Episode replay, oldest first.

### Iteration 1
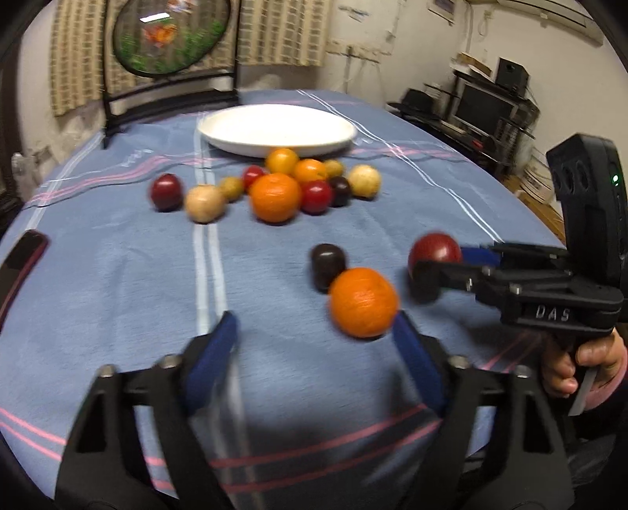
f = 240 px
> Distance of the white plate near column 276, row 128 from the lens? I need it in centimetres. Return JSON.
{"value_cm": 40.0}
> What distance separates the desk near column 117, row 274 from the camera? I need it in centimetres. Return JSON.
{"value_cm": 15.0}

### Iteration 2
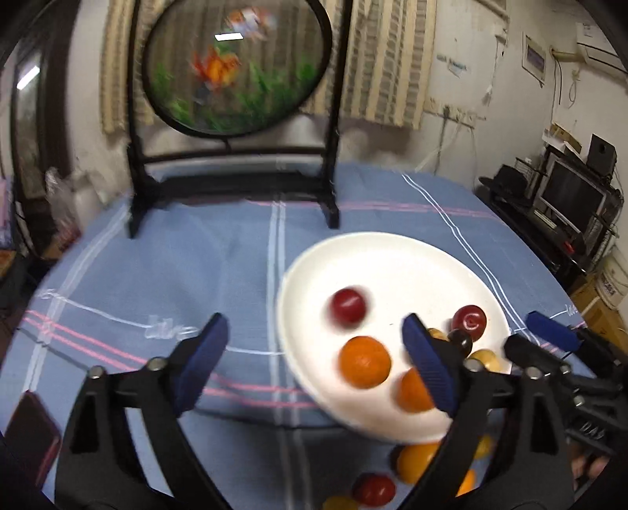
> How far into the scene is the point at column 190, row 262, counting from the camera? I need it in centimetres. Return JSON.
{"value_cm": 27.8}
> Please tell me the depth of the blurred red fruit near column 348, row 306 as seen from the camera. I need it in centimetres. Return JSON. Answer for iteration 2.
{"value_cm": 20.5}

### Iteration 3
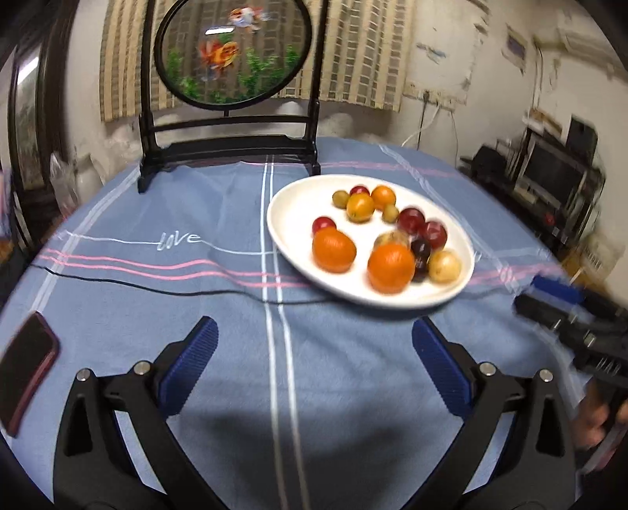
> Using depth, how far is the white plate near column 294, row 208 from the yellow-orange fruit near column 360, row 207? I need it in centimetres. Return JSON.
{"value_cm": 8.5}
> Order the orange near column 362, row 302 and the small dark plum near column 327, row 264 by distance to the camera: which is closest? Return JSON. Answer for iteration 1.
{"value": "orange"}
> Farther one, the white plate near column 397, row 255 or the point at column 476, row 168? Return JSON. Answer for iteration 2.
{"value": "point at column 476, row 168"}
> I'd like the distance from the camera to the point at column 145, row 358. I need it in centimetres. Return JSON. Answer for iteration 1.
{"value_cm": 10.9}
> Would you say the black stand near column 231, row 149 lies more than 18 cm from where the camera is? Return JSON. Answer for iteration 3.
{"value": true}
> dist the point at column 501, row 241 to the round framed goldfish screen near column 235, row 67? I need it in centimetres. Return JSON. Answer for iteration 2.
{"value_cm": 55.8}
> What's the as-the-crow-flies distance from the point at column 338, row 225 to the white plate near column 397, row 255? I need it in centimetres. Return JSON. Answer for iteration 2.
{"value_cm": 11.1}
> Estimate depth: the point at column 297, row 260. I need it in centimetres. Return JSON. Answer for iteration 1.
{"value_cm": 18.7}
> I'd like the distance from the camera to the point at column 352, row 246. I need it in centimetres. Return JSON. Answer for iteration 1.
{"value_cm": 20.5}
